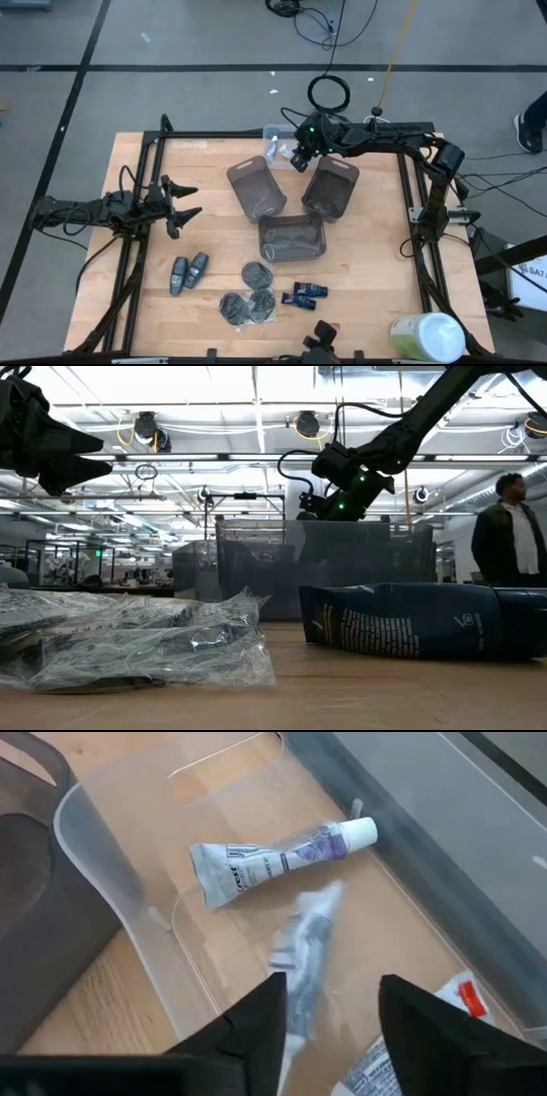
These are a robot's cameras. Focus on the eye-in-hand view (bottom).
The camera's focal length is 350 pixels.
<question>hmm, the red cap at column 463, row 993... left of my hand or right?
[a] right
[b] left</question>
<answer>a</answer>
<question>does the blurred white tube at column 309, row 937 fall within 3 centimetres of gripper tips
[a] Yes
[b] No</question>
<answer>b</answer>
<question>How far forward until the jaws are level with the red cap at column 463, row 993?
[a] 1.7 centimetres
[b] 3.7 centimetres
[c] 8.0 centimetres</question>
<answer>b</answer>
